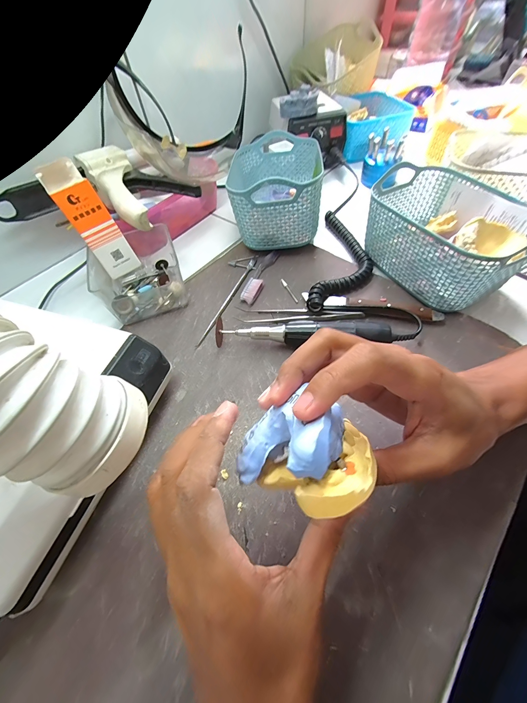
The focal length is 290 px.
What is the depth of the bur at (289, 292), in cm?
35.8
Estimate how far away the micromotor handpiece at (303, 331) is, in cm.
30.4
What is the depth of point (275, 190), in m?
0.353
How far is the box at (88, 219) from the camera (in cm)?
31.5
